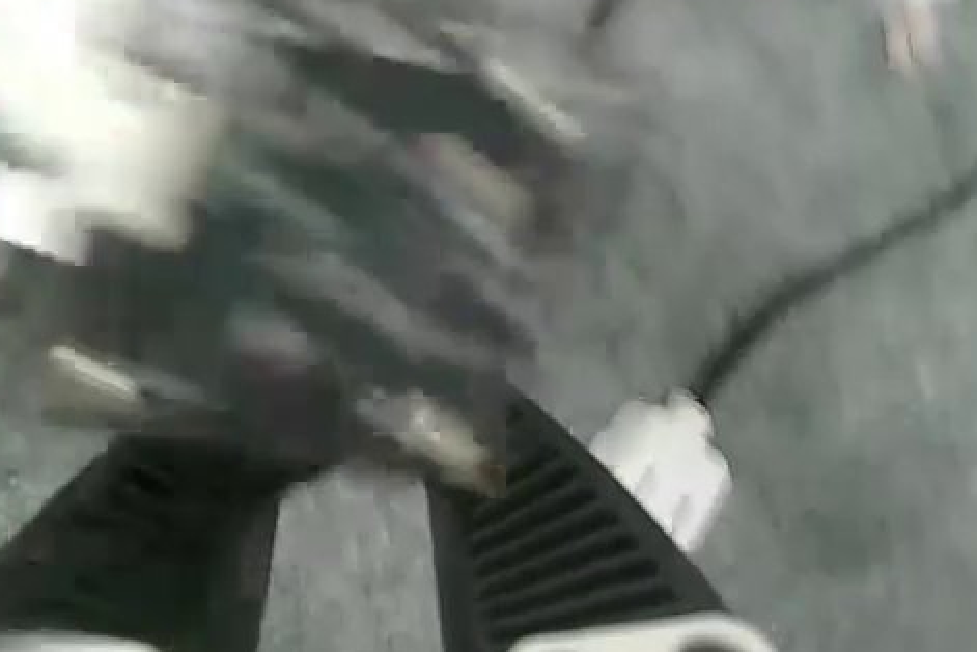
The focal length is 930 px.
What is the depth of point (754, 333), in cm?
25.6
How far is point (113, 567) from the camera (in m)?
0.08
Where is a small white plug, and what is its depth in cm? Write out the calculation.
Pixel: (658, 449)
Endpoints: (625, 406), (719, 508)
Apparent span = sqrt((719 - 625)**2 + (508 - 406)**2) = 139 px
Actual span ~ 3.9 cm
Distance = focal length * actual span / apparent span = 930 * 3.9 / 139 = 26.1 cm
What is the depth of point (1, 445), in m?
0.24
